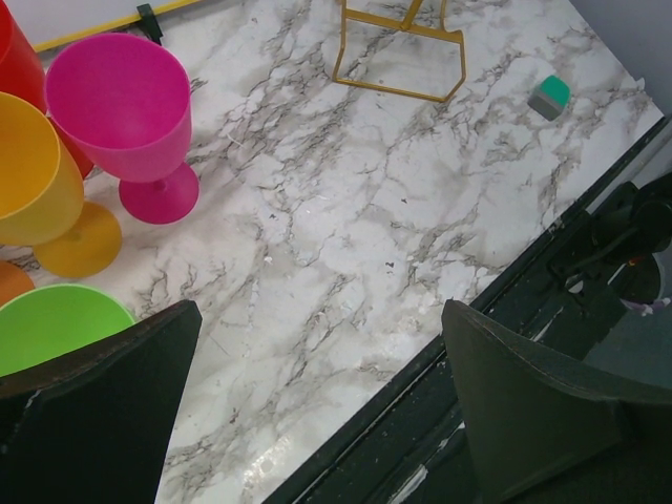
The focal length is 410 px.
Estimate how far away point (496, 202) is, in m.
0.512
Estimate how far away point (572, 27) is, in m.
0.621
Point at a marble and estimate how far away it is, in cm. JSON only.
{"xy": [355, 209], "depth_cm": 46.1}
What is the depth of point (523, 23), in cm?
59.6
